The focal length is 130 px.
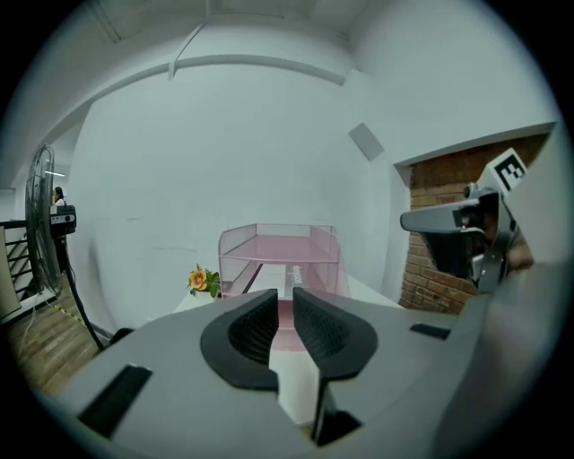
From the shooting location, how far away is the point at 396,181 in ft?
2.07

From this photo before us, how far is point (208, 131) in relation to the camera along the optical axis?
54.2cm

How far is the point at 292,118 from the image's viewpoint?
0.63m

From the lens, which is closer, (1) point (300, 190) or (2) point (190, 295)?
(2) point (190, 295)

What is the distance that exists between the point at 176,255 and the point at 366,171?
117.3 cm

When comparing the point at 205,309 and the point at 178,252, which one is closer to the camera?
the point at 205,309

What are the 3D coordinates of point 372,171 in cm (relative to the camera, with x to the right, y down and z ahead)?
(54.3, -34.7, 72.6)

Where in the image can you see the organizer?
[277,256]

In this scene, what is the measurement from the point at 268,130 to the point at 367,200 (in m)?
0.70

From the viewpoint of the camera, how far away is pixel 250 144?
1.956 ft

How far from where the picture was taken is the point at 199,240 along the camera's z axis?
1.874 ft

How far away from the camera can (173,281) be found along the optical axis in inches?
21.45

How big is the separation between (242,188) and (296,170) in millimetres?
282

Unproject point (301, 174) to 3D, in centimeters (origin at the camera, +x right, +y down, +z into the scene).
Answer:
(8.1, -26.9, 66.0)

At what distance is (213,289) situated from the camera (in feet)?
1.21

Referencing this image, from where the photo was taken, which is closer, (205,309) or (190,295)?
(205,309)

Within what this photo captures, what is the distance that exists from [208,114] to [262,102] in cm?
30.0

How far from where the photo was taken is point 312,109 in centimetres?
65.2
